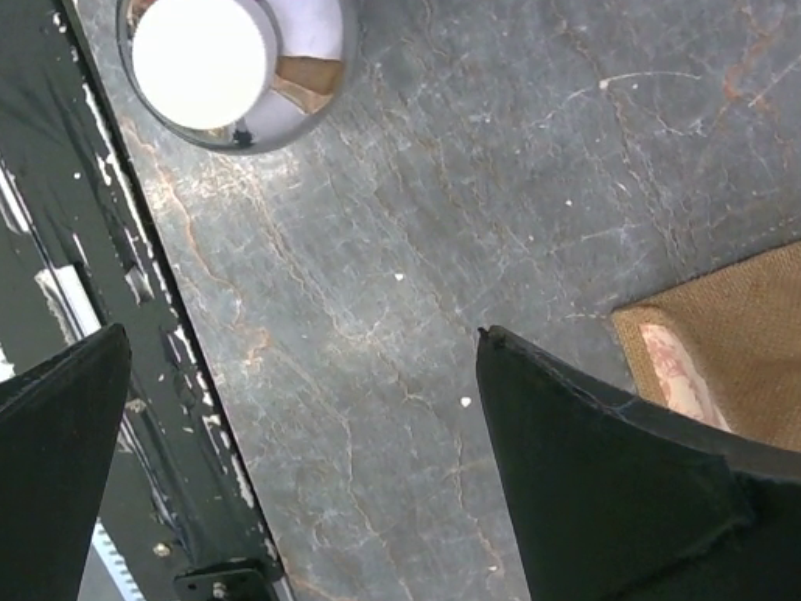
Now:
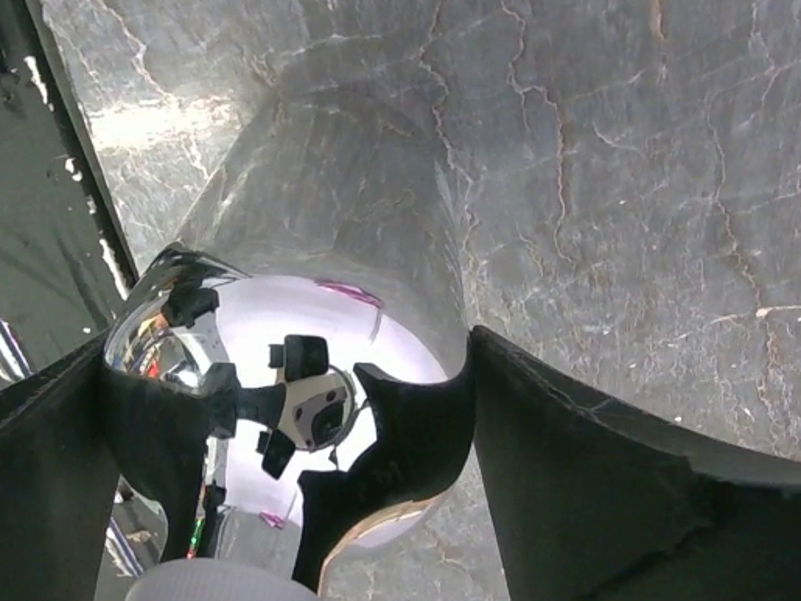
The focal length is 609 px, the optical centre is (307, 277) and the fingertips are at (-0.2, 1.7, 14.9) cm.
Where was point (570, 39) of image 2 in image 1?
out of view
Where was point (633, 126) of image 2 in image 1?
out of view
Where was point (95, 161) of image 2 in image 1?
[74, 13]
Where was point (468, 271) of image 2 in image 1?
[368, 75]
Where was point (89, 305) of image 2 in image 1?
[77, 150]
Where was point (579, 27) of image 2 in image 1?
out of view
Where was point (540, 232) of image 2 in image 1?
[415, 32]
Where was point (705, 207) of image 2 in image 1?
out of view
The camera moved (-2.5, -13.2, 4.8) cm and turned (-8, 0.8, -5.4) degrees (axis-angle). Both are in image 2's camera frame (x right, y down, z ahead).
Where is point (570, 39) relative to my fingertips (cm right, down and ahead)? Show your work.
In image 1: out of view, so can't triangulate
Estimated depth ≈ 17.9 cm
Right of the camera = (x - centre x) × depth / focal length = (570 - 307) × 17.9 / 609 = 7.7 cm
Down from the camera = (y - centre y) × depth / focal length = (39 - 277) × 17.9 / 609 = -7.0 cm
Offset = (right, down, depth) - fingertips = (7.7, -7.0, 17.9) - (-0.2, 1.7, 14.9) = (7.9, -8.7, 3.0) cm
Between the fingers? no
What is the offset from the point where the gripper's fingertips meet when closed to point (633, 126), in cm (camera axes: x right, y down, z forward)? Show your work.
In image 1: out of view, so can't triangulate
Estimated depth ≈ 19.2 cm
Right of the camera = (x - centre x) × depth / focal length = (633 - 307) × 19.2 / 609 = 10.3 cm
Down from the camera = (y - centre y) × depth / focal length = (126 - 277) × 19.2 / 609 = -4.8 cm
Offset = (right, down, depth) - fingertips = (10.3, -4.8, 19.2) - (-0.2, 1.7, 14.9) = (10.5, -6.5, 4.3) cm
Between the fingers? no
